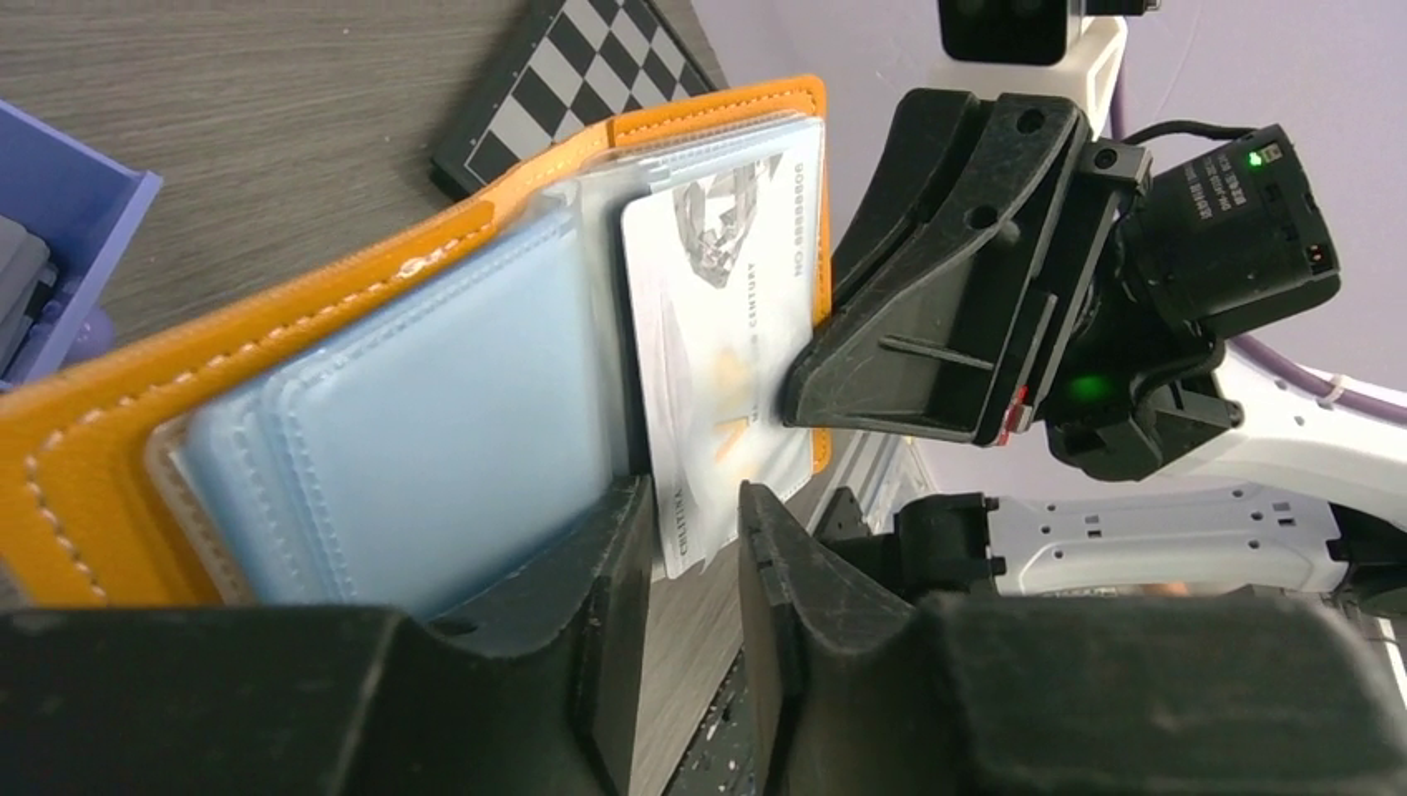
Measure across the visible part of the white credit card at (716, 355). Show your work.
Real size ≈ 8.6 cm
Endpoints: (710, 557), (723, 158)
Size in the image = √((723 - 710)² + (557 - 158)²) = 399 px
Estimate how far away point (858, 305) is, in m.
0.181
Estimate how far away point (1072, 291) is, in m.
0.213
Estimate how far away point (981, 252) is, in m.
0.209
